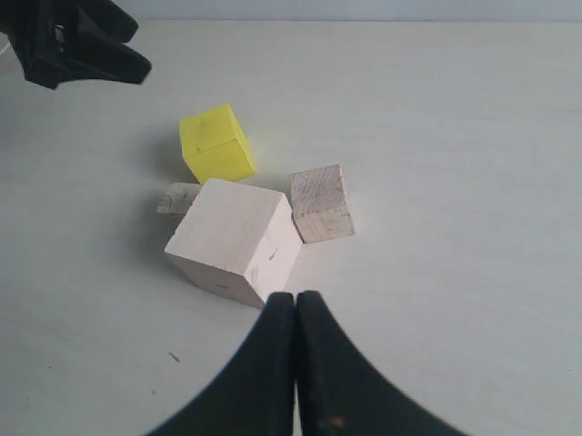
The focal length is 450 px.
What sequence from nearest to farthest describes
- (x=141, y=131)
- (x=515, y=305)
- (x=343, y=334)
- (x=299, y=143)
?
(x=343, y=334)
(x=515, y=305)
(x=299, y=143)
(x=141, y=131)

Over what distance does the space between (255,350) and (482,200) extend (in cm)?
37.9

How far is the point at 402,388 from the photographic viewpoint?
0.343 m

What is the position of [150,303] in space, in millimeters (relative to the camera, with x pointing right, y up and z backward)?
(-138, -104, -448)

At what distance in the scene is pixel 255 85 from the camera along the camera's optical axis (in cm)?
60.5

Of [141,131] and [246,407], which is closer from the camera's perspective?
[246,407]

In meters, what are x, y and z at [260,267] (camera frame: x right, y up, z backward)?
(-0.023, -0.056, -0.366)

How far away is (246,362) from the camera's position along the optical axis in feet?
0.269

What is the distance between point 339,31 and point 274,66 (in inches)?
4.09

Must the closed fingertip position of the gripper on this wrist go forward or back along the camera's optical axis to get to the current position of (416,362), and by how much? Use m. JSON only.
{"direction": "forward", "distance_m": 0.230}

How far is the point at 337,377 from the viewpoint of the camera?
0.077 metres

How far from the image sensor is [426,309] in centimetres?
37.2

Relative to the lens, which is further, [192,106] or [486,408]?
[192,106]

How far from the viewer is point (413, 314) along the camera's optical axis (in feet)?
1.221

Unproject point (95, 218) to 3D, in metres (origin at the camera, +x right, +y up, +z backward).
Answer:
(-0.232, -0.022, -0.538)

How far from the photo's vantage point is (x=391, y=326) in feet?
1.219

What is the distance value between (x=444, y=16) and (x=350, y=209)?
0.304m

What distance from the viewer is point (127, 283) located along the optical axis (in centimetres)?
47.0

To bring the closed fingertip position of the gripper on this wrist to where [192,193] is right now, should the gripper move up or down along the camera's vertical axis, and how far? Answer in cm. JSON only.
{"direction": "up", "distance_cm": 4.1}

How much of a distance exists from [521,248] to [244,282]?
0.234 m

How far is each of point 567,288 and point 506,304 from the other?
0.157 ft

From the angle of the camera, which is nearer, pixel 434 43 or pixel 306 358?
pixel 306 358

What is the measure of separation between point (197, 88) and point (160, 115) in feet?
0.214

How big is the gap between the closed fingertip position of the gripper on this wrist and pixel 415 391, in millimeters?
262

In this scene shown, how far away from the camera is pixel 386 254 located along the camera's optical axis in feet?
1.346

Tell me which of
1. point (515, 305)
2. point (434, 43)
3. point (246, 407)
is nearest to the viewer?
point (246, 407)

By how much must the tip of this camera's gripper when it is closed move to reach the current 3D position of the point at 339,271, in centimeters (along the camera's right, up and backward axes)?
(4.5, -3.2, -29.3)
